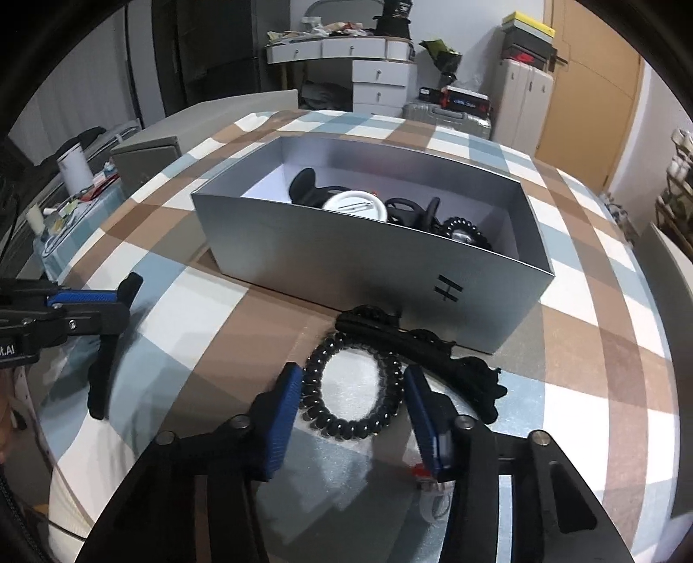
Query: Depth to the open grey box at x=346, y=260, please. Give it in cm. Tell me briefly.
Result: It's 11.9 centimetres away.
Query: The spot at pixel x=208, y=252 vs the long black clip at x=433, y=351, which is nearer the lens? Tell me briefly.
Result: The long black clip at x=433, y=351, I think.
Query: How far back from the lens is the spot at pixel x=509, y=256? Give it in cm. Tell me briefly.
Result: I'd estimate 14.1 centimetres.
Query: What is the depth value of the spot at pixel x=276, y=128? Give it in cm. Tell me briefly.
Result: The camera is 38.6 centimetres from the spot at pixel x=276, y=128.
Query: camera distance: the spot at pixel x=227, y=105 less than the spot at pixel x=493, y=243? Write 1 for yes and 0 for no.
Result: 0
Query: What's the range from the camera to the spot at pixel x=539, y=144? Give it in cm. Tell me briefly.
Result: The depth is 140.7 centimetres.
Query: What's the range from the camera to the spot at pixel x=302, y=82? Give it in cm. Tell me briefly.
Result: It's 151.0 centimetres away.
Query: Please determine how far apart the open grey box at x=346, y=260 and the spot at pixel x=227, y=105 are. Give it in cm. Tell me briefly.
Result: That's roughly 59.6 centimetres.
